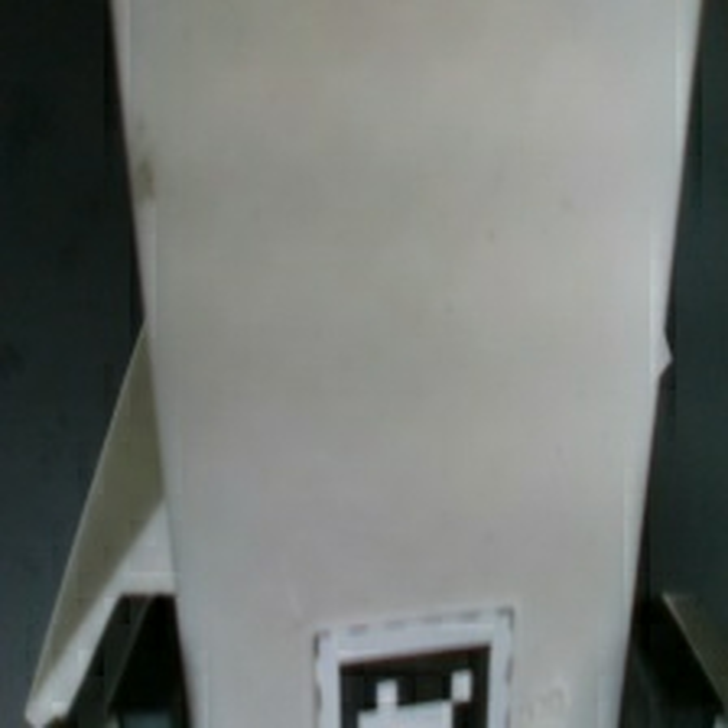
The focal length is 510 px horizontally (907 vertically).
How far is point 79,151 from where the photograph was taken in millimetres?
196

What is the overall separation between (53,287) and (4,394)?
3.3cm

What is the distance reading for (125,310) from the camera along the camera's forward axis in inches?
8.25

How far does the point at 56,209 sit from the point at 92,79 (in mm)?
32

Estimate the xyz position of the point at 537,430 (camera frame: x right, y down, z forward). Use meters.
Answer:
(0.020, 0.005, 0.062)

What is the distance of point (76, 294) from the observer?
205 mm

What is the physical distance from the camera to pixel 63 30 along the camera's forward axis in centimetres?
18.9

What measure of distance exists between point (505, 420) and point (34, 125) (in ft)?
0.654

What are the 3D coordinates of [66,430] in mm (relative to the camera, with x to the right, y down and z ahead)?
(-125, 17, 214)

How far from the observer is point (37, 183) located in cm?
19.6

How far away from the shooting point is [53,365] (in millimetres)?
208

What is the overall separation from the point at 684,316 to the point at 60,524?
282mm

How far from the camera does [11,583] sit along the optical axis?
8.60 inches

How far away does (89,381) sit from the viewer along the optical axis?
212mm

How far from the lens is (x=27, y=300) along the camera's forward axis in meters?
0.202

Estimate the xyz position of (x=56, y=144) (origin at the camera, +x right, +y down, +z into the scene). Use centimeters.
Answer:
(-11.8, -4.5, 19.5)
